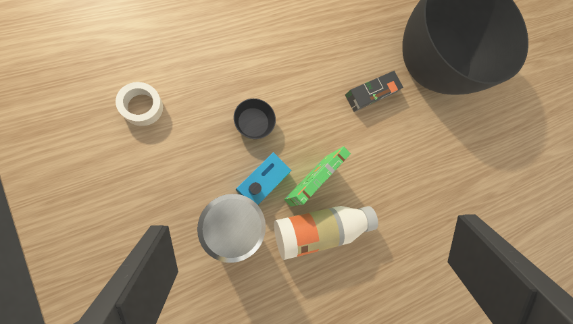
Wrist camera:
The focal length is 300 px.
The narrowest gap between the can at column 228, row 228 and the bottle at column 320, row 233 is 0.027 m.
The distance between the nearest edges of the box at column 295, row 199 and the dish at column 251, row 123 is 0.071 m.
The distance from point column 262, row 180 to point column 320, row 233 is 0.092 m.
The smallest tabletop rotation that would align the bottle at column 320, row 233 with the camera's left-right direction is 12 deg.
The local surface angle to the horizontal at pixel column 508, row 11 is 89 deg.
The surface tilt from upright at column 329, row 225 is 75 deg.
